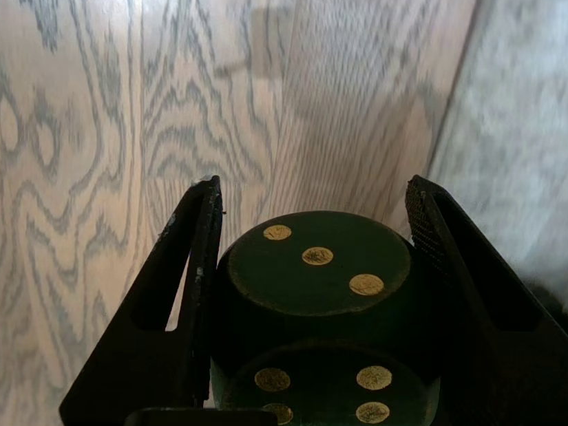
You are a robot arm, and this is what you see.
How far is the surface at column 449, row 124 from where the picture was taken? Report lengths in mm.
Roughly 459 mm.
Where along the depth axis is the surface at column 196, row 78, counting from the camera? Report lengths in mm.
About 408 mm from the camera.
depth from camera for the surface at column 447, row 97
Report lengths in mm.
I'd estimate 450 mm.
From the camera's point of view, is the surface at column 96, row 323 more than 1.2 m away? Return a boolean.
False
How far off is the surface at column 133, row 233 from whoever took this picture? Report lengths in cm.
It's 47.9 cm away.
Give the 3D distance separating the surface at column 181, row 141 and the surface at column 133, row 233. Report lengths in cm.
Looks like 11.8 cm.
